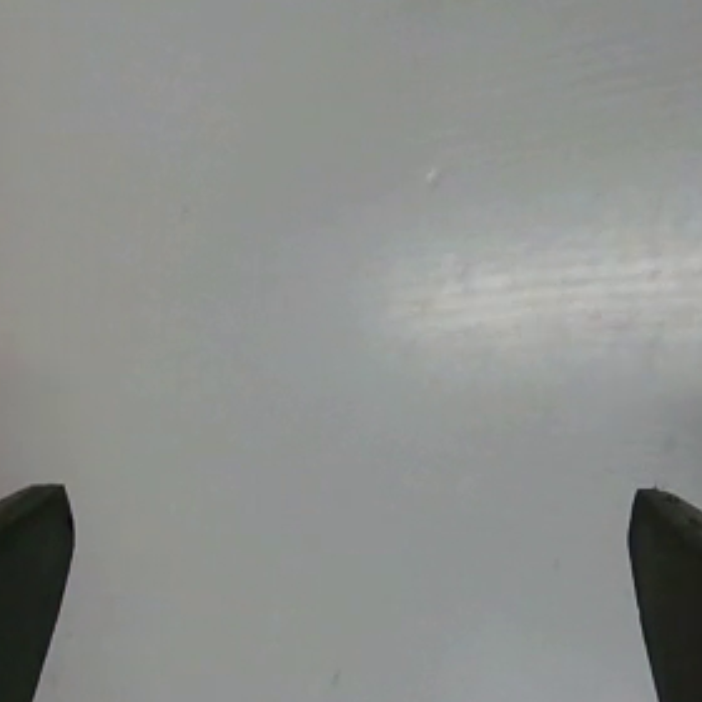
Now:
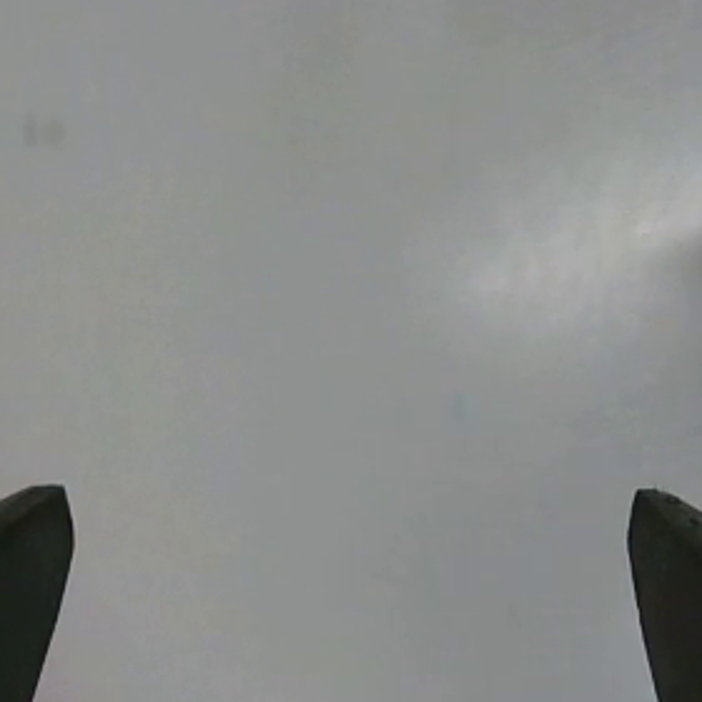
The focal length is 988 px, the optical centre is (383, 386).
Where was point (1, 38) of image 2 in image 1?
out of view
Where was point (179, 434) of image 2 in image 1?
[326, 216]
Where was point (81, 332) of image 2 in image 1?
[238, 96]
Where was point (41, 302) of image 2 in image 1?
[196, 60]
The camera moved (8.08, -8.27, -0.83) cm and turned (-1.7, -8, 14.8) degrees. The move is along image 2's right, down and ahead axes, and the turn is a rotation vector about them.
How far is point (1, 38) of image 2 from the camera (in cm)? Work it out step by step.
Match in image 1: out of view, so can't triangulate
Estimated depth ≈ 34.3 cm
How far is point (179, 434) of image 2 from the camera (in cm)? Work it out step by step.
Match in image 1: (326, 216)
Lens distortion: small
With the camera's turn undone = (326, 216) rotated by (1.7, 8, -14.8) degrees = (417, 189)
Parallax in y = 189 - 434 = -245 px
Pixels from centre = 189 - 386 = -197 px
Depth = (focal length × move down - pixels from centre × move ahead) / parallax = (988 × (-8.27) - (-197) × (-0.83)) / (-245) = (-8170.76 - 163.51) / (-245) = -8334.27 / (-245) = 34.0 cm
